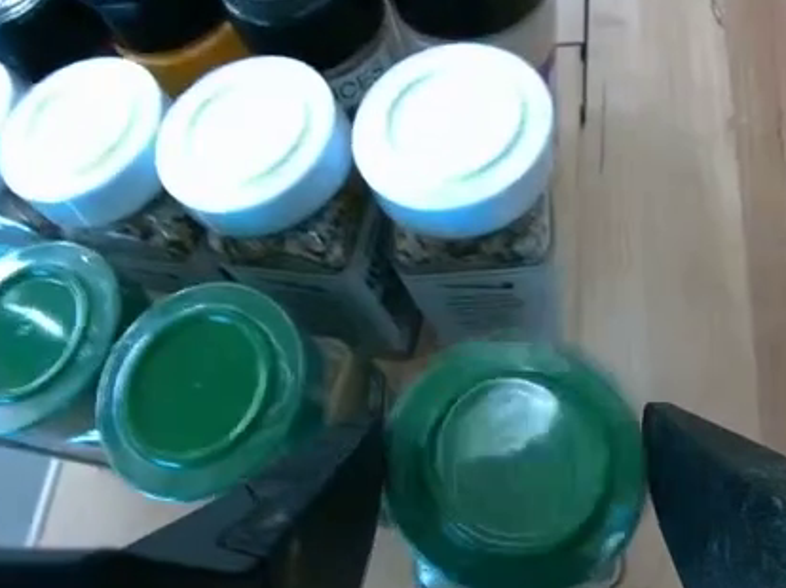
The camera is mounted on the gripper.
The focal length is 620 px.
**To bring the green lid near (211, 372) to the middle of the view, should the viewport pan left or right? Return JSON.**
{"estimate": "left"}

**Suppose the green-labelled jar near (46, 308) was accidentally set down in the green lid's spot. To return it, should it go right or left in this view? Return JSON.**
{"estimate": "left"}

**To drag a cursor across this photo from the green-labelled jar near (46, 308) to the green-lidded jar near (515, 454), which way would you move the mouse, left or right? Return JSON.**
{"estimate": "right"}

